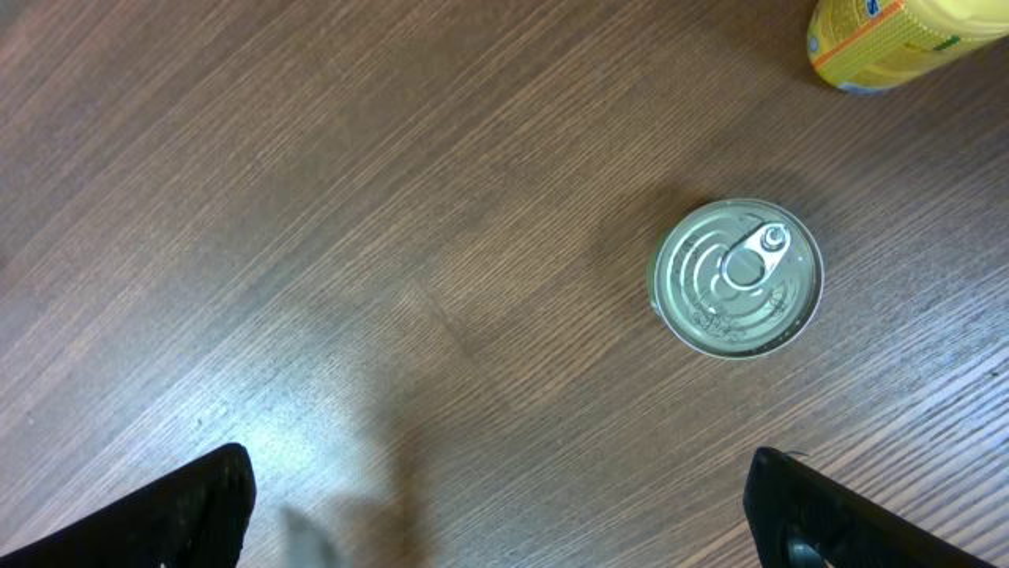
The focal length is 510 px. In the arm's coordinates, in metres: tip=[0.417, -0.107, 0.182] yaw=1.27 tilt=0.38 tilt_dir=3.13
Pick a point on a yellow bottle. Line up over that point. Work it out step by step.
Yellow bottle: pixel (899, 38)
Where the gripper would land: (540, 322)
Gap right in the picture ≈ 0.137 m
Gap up in the picture ≈ 0.121 m
Picture right, in the arm's axes = (cos(yaw), sin(yaw)) = (cos(1.27), sin(1.27)) = (0.296, 0.955)
Picture up, in the arm's axes = (-sin(yaw), cos(yaw)) = (-0.955, 0.296)
Move = gap right × picture right + gap up × picture up = 0.137 × (0.296, 0.955) + 0.121 × (-0.955, 0.296) = (-0.075, 0.167) m
Goal = tip + move = (0.417, -0.107) + (-0.075, 0.167) = (0.342, 0.060) m
Distance to move = √((-0.075)² + 0.167²) = 0.183 m
Already lined up (within 0.02 m)? 0.183 ≥ 0.02, so no
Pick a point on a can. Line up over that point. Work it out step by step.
Can: pixel (738, 276)
Where the gripper would land: (540, 322)
Gap right in the picture ≈ 0.094 m
Gap up in the picture ≈ 0.028 m
Picture right, in the arm's axes = (cos(yaw), sin(yaw)) = (cos(1.27), sin(1.27)) = (0.296, 0.955)
Picture up, in the arm's axes = (-sin(yaw), cos(yaw)) = (-0.955, 0.296)
Move = gap right × picture right + gap up × picture up = 0.094 × (0.296, 0.955) + 0.028 × (-0.955, 0.296) = (0.001, 0.098) m
Goal = tip + move = (0.417, -0.107) + (0.001, 0.098) = (0.418, -0.009) m
Distance to move = √(0.001² + 0.098²) = 0.098 m
Already lined up (within 0.02 m)? 0.098 ≥ 0.02, so no
